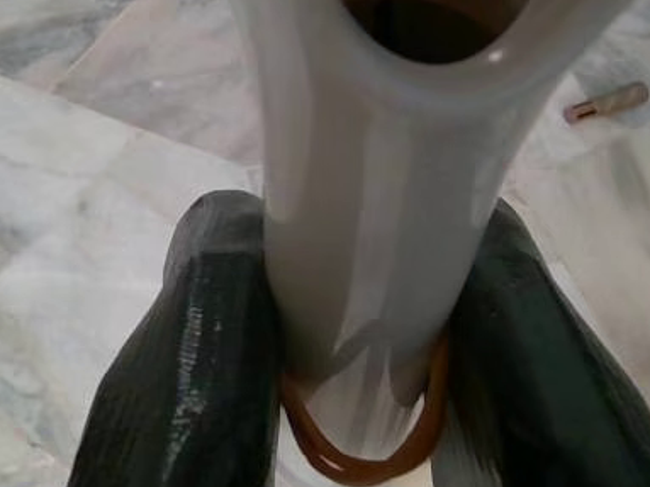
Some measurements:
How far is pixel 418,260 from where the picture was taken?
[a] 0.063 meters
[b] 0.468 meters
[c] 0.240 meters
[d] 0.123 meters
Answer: a
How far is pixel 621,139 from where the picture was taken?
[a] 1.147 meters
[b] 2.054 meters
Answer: a
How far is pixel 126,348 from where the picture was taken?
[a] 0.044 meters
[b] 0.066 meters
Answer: b
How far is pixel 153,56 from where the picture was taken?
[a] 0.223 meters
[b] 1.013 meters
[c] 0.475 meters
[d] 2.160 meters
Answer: b
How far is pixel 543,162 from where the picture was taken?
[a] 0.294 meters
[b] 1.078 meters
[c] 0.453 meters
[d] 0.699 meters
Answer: b
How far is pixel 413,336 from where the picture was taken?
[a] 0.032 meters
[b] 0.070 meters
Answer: b
